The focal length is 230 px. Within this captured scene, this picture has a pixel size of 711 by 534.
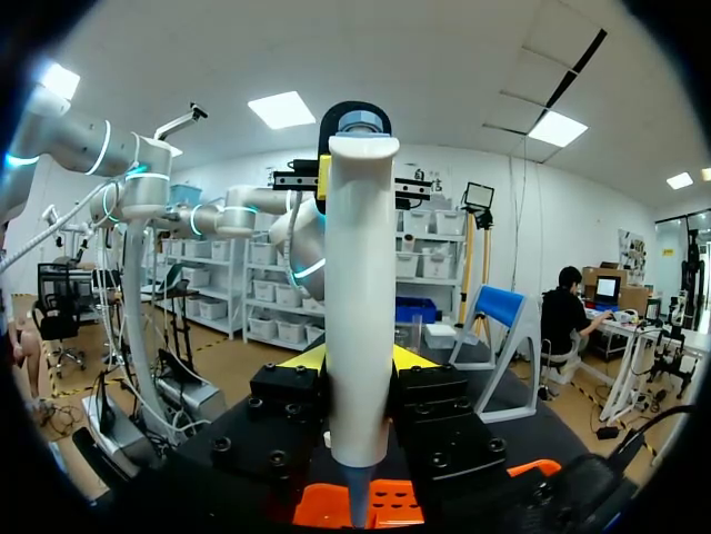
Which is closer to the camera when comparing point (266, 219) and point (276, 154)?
point (266, 219)

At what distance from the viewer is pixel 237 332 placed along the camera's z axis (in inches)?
108.53

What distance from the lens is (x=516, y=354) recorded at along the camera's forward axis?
7.424 feet

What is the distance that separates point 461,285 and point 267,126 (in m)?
2.851

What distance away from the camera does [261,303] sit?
244.1 cm

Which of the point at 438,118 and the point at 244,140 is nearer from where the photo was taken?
the point at 438,118

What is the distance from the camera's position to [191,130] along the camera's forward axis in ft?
7.130

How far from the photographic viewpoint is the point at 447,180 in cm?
263.4

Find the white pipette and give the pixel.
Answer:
[361,299]

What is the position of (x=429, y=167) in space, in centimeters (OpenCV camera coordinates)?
(86.0, -115.4, 267.4)

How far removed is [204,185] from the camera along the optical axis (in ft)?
10.717

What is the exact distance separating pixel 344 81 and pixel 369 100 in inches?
14.10

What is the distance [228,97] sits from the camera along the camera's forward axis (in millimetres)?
1688

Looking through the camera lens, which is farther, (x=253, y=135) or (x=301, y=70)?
(x=253, y=135)

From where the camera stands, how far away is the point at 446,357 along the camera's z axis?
72.7 cm

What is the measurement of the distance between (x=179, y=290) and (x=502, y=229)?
3.372 m

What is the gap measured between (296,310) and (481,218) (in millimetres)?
2158

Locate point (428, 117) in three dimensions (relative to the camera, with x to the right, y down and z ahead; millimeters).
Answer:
(721, -1513, 2082)
